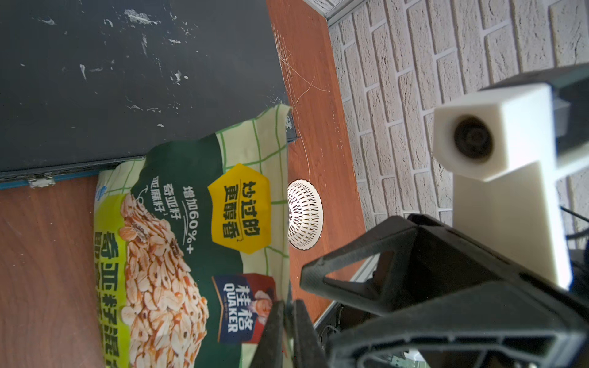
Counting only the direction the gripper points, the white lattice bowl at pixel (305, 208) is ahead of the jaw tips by 277 millimeters.
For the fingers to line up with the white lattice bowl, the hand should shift 30 millimeters right.
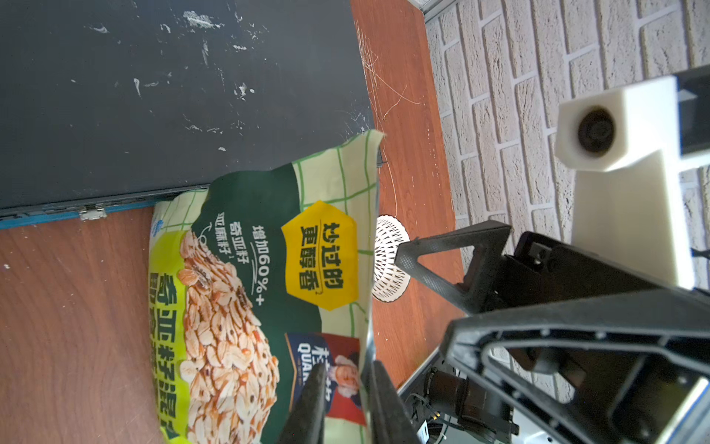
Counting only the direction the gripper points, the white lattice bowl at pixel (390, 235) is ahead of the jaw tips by 280 millimeters.
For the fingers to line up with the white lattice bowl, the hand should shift 64 millimeters right.
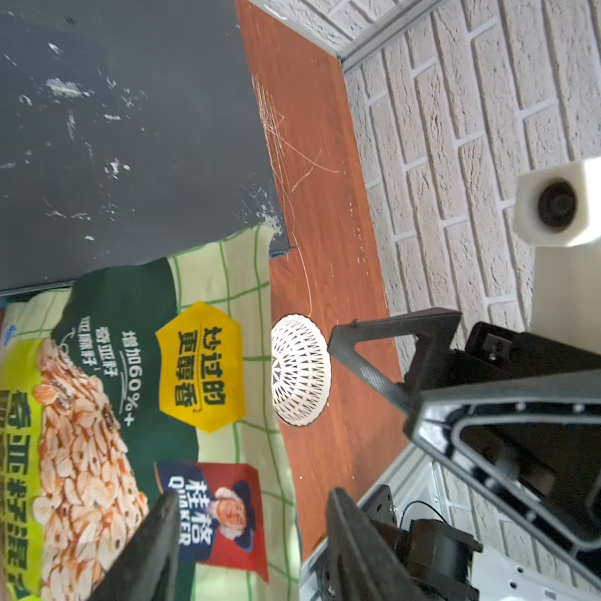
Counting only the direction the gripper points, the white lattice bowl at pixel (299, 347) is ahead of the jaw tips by 286 millimeters.
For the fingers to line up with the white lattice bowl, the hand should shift 52 millimeters right.
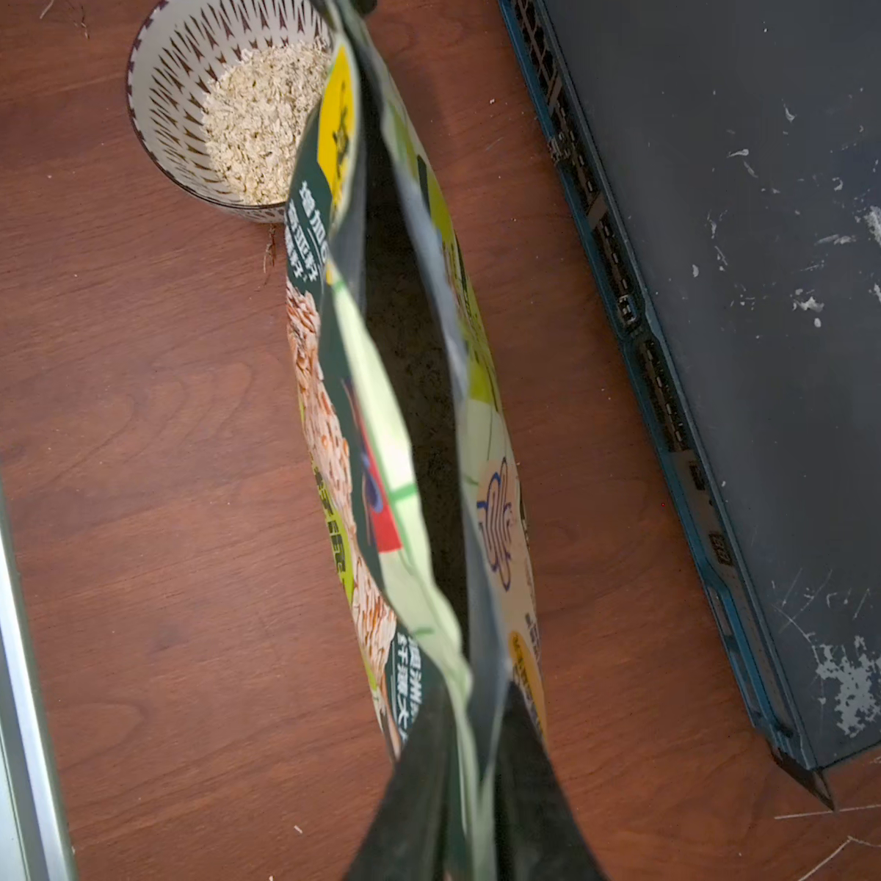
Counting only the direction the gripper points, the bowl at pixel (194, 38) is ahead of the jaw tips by 234 millimeters.
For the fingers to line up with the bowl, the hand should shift 145 millimeters left.
